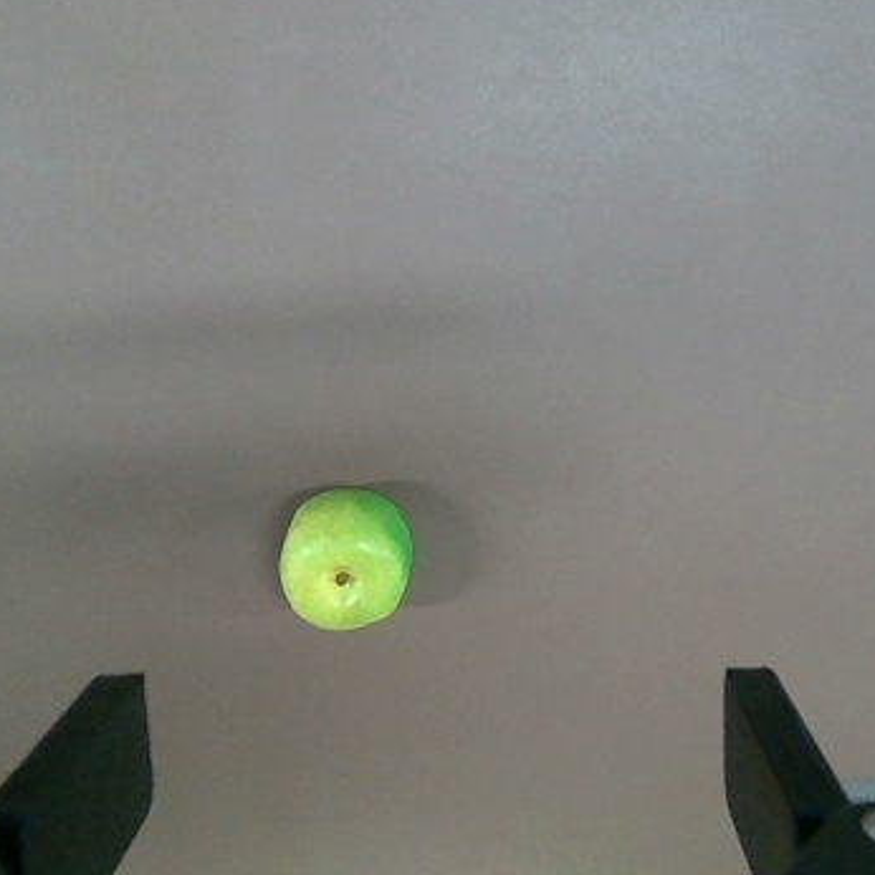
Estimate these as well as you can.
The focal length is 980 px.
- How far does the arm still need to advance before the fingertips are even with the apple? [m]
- 0.382 metres
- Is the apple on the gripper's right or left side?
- left
